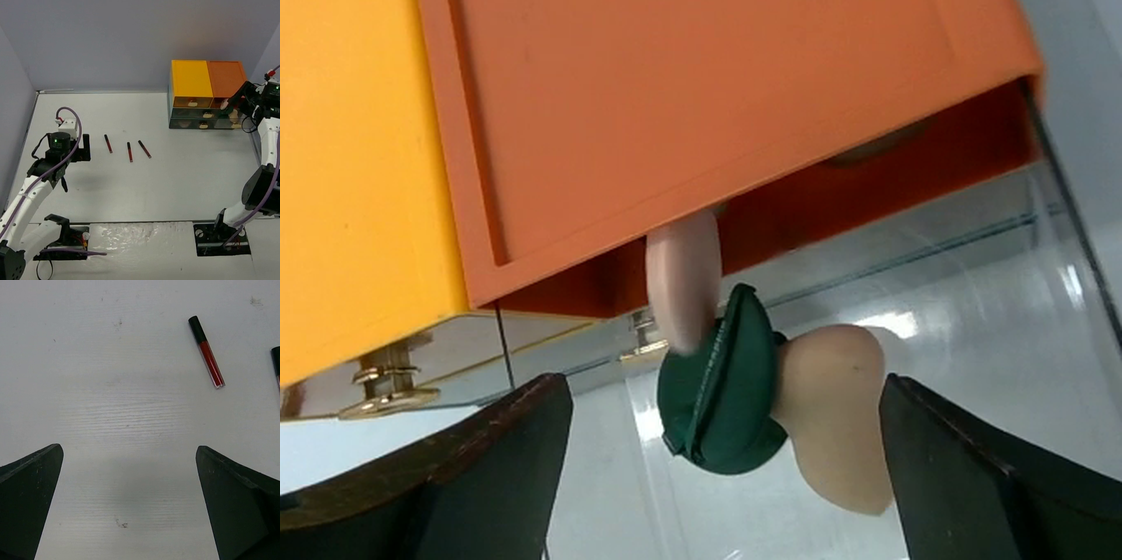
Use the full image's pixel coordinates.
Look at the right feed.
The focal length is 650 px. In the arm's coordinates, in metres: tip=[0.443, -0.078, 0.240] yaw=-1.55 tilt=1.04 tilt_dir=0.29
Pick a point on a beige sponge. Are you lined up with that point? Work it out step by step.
Beige sponge: at (846, 417)
Going straight down, the gripper lands at: (782, 386)
Gap right in the picture ~ 0.017 m
Gap up in the picture ~ -0.009 m
Picture right, in the arm's axes = (cos(yaw), sin(yaw)) = (cos(-1.55), sin(-1.55)) = (0.021, -1.000)
Picture up, in the arm's axes = (-sin(yaw), cos(yaw)) = (1.000, 0.021)
Move = gap right * picture right + gap up * picture up = 0.017 * (0.021, -1.000) + (-0.009) * (1.000, 0.021) = (-0.009, -0.017) m
Goal = tip + move = (0.443, -0.078) + (-0.009, -0.017) = (0.434, -0.095) m
Length of the move = sqrt((-0.009)**2 + (-0.017)**2) = 0.019 m
Lined up (within 0.02 m)? 0.019 < 0.02, so yes
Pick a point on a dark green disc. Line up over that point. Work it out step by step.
Dark green disc: at (719, 400)
Going straight down, the gripper lands at: (782, 386)
Gap right in the picture ~ -0.021 m
Gap up in the picture ~ -0.005 m
Picture right, in the arm's axes = (cos(yaw), sin(yaw)) = (cos(-1.55), sin(-1.55)) = (0.021, -1.000)
Picture up, in the arm's axes = (-sin(yaw), cos(yaw)) = (1.000, 0.021)
Move = gap right * picture right + gap up * picture up = -0.021 * (0.021, -1.000) + (-0.005) * (1.000, 0.021) = (-0.005, 0.021) m
Goal = tip + move = (0.443, -0.078) + (-0.005, 0.021) = (0.438, -0.057) m
Length of the move = sqrt((-0.005)**2 + 0.021**2) = 0.022 m
Already lined up (within 0.02 m)? 0.022 >= 0.02, so no
